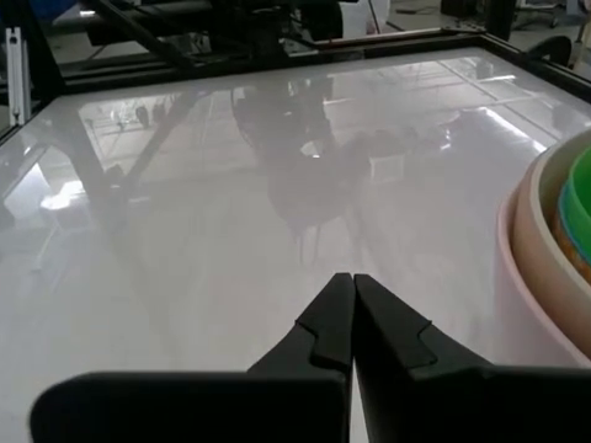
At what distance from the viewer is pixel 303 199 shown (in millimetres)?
329

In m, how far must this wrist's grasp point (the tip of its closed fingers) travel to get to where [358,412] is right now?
0.104

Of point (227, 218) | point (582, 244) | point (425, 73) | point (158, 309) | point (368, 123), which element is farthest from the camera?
point (425, 73)

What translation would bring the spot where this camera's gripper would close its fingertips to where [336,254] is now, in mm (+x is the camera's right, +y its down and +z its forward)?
(15, 3, 165)

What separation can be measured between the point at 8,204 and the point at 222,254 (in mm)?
224

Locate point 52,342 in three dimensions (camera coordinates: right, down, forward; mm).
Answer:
(-141, 71, 234)

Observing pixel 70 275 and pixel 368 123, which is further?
pixel 368 123

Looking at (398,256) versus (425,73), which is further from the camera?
(425,73)

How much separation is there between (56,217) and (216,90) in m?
0.296

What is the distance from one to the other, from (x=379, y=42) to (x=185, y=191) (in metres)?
0.470

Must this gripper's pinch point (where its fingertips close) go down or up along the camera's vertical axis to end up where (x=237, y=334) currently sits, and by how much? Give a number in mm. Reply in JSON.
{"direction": "down", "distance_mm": 45}

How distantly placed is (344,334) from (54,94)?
67.7 cm

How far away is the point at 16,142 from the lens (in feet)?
1.545

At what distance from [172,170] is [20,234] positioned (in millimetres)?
135

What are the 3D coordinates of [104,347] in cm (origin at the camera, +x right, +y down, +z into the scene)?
(-10.9, 7.2, 22.8)

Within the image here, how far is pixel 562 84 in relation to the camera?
48.5 centimetres

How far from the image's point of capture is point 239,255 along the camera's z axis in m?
0.281

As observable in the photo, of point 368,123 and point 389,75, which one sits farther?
point 389,75

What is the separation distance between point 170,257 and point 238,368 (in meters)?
0.108

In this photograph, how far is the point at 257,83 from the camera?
1.864ft

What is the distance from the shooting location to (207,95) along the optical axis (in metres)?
0.546

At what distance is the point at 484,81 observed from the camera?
50.9cm

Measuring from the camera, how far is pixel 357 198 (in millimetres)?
324

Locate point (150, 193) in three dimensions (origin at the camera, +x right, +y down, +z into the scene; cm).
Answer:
(-12.8, -2.4, 35.6)

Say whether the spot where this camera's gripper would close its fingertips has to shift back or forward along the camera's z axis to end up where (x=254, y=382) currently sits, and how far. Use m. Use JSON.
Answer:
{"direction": "back", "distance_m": 0.074}

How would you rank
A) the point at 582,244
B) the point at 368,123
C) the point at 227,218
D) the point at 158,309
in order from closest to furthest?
the point at 582,244, the point at 158,309, the point at 227,218, the point at 368,123

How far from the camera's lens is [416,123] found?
0.426 m
